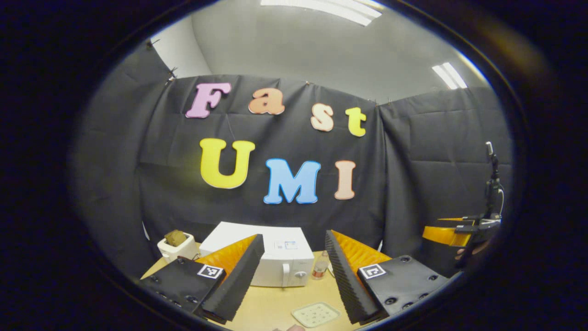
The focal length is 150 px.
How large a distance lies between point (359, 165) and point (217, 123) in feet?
3.668

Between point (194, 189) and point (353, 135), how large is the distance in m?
1.262

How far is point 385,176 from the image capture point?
1.104m

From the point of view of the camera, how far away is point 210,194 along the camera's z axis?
2.581ft

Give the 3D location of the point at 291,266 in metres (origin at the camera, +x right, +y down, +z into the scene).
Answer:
(-0.012, 0.408, 0.432)

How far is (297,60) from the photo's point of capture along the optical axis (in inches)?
65.97

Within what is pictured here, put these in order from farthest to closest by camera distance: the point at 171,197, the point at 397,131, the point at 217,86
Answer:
the point at 397,131 > the point at 217,86 > the point at 171,197

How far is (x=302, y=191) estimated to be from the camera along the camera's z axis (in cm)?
98.3

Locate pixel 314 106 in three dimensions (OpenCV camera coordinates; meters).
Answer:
(0.155, -0.549, 1.029)

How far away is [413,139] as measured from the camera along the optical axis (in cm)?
81.9

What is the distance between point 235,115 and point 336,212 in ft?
3.505

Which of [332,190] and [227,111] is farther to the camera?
[332,190]

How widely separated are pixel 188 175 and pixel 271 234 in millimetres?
637

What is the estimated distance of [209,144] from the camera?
79.0 cm

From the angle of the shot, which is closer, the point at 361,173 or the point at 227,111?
the point at 227,111

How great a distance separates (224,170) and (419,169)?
4.280ft

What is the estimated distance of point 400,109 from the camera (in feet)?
3.106

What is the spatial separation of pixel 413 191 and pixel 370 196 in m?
0.377

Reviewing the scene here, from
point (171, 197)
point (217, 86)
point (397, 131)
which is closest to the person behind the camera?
point (171, 197)

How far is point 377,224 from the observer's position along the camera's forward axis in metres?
1.060

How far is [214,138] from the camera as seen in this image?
2.644 ft

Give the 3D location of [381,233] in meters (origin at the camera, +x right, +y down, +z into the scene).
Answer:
(0.789, 0.661, 1.045)

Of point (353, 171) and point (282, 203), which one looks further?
point (353, 171)
